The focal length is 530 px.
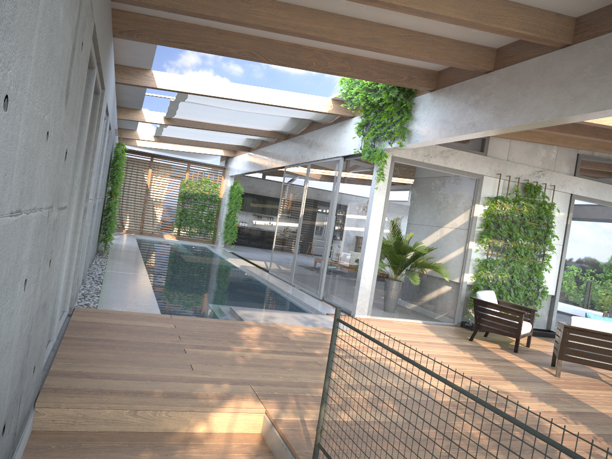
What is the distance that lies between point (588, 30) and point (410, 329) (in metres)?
4.80

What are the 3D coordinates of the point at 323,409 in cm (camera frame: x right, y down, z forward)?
(10, 103, 305)

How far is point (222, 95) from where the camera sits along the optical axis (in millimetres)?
8859

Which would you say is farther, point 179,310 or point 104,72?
point 179,310

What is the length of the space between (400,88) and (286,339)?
4.05 meters

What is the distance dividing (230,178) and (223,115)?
8.80 meters

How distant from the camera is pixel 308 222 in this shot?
1123 cm

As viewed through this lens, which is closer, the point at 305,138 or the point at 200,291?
the point at 200,291

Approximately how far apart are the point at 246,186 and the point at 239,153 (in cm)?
426

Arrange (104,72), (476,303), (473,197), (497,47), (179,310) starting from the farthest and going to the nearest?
(473,197)
(476,303)
(179,310)
(497,47)
(104,72)

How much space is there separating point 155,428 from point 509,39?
204 inches

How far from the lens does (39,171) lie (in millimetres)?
2158

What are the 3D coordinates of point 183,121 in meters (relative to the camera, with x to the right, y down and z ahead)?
(-2.96, -2.60, 12.76)

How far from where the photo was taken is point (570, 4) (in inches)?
186

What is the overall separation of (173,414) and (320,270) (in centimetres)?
671

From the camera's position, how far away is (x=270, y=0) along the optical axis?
518 centimetres

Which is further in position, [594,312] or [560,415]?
[594,312]

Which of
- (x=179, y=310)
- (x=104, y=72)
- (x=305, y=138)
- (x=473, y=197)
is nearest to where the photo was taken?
(x=104, y=72)

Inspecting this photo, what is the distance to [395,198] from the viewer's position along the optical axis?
28.4 feet

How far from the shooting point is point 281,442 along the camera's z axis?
3.37 metres

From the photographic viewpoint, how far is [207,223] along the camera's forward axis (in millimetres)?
20969

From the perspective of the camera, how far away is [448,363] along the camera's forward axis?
6.17 m

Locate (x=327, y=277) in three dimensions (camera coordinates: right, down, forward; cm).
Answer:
(40, 90, 1004)
